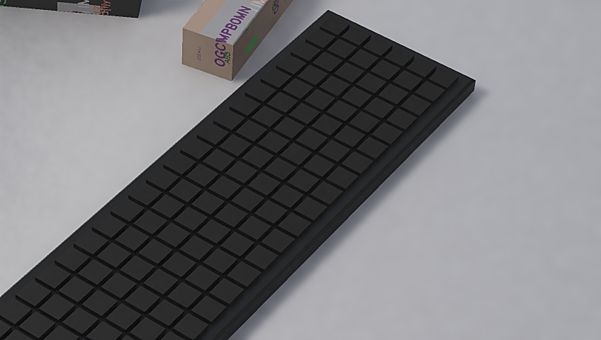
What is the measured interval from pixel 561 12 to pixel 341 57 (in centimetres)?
19.4

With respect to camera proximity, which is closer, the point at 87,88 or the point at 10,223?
the point at 10,223

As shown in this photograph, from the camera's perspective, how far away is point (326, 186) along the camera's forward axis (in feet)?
4.17

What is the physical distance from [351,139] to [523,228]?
5.27 inches

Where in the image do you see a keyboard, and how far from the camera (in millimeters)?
(241,194), 1260 millimeters

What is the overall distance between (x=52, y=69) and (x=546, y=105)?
36.1 cm

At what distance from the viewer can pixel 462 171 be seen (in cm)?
131.5

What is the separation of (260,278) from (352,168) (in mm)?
121

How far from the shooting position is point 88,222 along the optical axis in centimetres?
123.7

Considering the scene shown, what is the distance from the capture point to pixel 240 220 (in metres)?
1.24

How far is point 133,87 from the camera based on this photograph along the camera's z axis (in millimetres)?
1358

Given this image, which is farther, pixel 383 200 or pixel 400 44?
pixel 400 44

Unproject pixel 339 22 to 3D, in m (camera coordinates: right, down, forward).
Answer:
(0.029, -0.110, 1.400)

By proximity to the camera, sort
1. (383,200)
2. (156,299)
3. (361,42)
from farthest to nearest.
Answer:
1. (361,42)
2. (383,200)
3. (156,299)

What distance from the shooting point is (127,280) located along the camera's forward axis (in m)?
1.20

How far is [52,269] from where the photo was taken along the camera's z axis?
3.936 ft

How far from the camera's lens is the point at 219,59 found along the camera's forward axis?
136.0 cm

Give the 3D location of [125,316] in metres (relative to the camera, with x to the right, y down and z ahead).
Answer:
(-0.110, 0.092, 1.174)
